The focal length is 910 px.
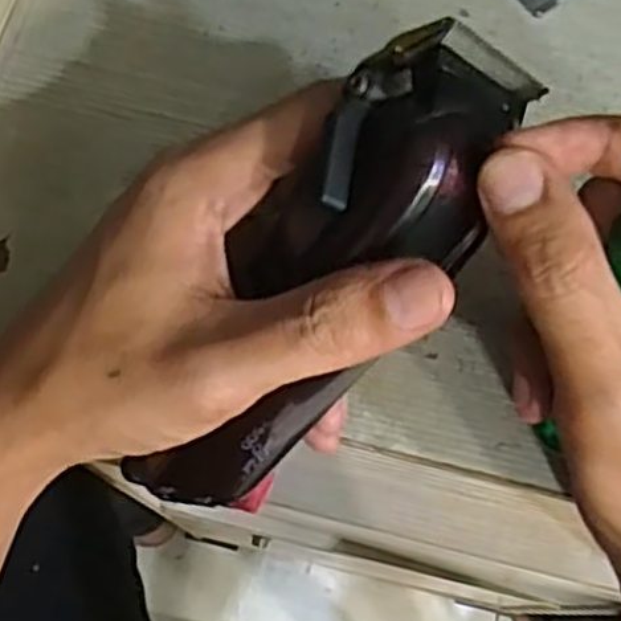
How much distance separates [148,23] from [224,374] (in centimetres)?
18.1

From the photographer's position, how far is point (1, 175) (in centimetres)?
33.7

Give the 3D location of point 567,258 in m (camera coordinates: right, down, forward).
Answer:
(0.062, -0.013, 0.221)

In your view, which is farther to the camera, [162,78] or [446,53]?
[162,78]

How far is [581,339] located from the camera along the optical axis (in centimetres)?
22.4

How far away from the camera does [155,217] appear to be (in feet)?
0.825

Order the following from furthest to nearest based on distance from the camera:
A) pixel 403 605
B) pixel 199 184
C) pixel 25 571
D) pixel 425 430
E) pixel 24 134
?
pixel 403 605, pixel 25 571, pixel 24 134, pixel 425 430, pixel 199 184

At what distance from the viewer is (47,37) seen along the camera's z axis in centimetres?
35.2

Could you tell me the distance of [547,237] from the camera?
224 millimetres

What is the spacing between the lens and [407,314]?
0.739ft

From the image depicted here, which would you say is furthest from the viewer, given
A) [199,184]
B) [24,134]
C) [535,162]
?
[24,134]

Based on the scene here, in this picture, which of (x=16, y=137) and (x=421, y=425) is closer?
(x=421, y=425)

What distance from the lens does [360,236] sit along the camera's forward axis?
245mm

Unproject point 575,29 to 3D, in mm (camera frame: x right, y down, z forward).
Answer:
(103, -109, 354)

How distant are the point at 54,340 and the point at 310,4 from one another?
18.1 centimetres

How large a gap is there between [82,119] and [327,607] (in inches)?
35.57

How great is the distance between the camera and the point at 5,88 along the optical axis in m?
0.348

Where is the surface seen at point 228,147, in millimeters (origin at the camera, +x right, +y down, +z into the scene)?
(-23, -46, 255)

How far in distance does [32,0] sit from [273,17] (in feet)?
0.305

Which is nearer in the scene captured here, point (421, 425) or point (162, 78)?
point (421, 425)

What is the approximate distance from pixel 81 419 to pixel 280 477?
331 mm

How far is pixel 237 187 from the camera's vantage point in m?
0.255

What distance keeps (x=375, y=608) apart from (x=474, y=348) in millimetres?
887
